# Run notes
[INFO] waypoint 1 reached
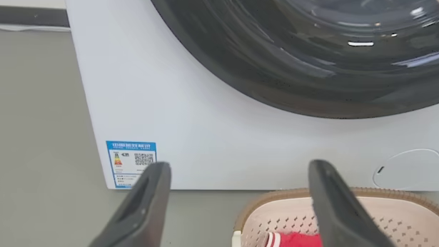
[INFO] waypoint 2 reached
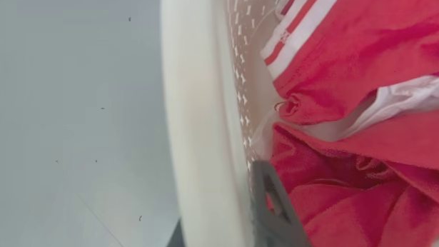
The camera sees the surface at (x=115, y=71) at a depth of 244 millimetres.
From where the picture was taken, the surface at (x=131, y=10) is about 247 millimetres away.
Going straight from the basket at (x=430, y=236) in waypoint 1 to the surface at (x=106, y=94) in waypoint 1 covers 509 millimetres.
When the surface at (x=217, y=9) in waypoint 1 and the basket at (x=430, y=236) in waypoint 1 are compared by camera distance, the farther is the basket at (x=430, y=236) in waypoint 1.
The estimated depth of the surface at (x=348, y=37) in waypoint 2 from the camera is 147 millimetres.
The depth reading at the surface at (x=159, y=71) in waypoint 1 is 490 millimetres.
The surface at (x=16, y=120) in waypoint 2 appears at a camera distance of 243 millimetres.
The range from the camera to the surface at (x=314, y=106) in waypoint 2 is 159 millimetres.
